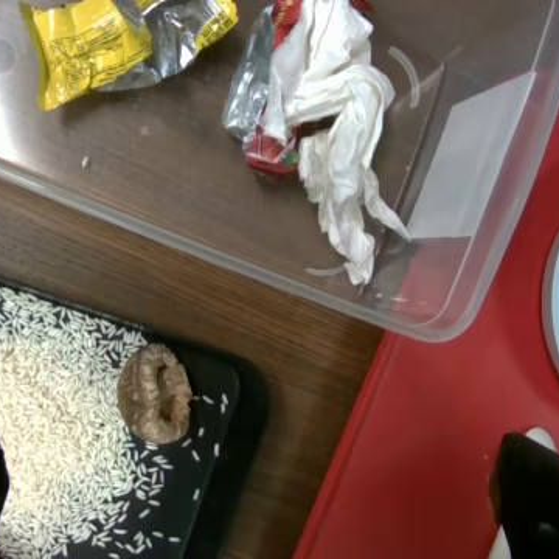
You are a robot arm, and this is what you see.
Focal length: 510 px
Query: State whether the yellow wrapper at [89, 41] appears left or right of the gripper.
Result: left
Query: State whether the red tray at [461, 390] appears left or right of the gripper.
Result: right
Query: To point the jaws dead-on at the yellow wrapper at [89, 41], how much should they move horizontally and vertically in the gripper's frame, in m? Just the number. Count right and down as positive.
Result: (-0.082, -0.070)
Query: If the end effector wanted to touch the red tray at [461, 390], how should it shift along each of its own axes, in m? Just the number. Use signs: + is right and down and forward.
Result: (0.128, 0.124, 0.177)
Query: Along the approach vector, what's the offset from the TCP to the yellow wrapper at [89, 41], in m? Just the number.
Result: 0.207
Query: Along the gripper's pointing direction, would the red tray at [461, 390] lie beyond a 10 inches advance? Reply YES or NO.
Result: NO
